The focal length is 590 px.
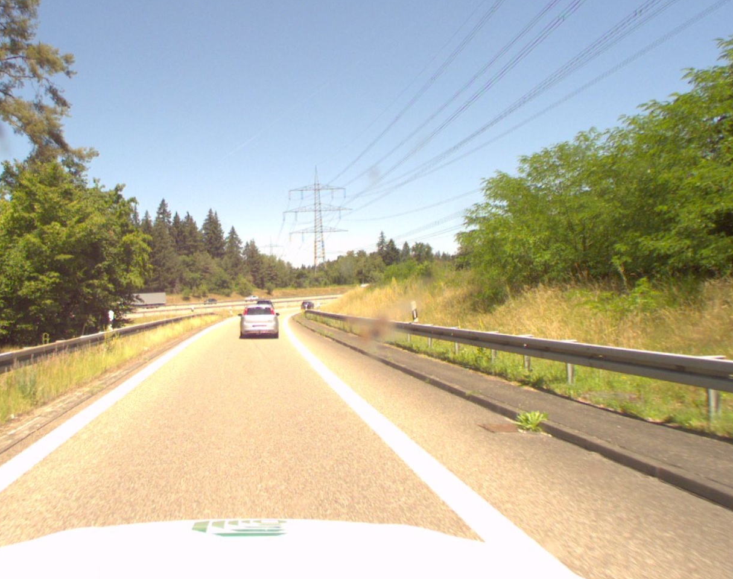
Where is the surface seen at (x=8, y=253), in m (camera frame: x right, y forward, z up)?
(-12.20, 17.90, 1.24)

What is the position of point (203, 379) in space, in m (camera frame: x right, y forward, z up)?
(-3.31, 11.42, -1.80)

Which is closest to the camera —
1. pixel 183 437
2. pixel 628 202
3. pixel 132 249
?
pixel 183 437

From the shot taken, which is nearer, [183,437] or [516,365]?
[183,437]

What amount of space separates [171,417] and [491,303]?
16.5 m

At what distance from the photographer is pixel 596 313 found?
14.1 m

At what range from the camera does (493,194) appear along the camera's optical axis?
86.6ft

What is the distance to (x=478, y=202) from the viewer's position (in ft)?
80.3

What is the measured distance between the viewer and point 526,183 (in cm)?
2236

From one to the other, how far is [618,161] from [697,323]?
728cm

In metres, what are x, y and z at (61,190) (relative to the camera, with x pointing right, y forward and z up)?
(-11.04, 19.47, 3.58)

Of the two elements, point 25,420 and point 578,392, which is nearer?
point 25,420

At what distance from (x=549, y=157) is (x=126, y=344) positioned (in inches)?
633

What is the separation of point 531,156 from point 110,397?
20.4 m

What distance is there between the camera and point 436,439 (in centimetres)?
678

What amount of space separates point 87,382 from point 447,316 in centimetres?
1514

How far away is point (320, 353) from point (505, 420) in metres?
10.1

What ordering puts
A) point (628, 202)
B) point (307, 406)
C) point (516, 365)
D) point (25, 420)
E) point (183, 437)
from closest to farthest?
point (183, 437)
point (25, 420)
point (307, 406)
point (516, 365)
point (628, 202)

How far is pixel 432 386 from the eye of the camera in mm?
10982

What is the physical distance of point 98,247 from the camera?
76.2 feet

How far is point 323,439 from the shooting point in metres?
6.52

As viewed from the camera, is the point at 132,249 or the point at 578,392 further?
the point at 132,249

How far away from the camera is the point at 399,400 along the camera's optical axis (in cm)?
937
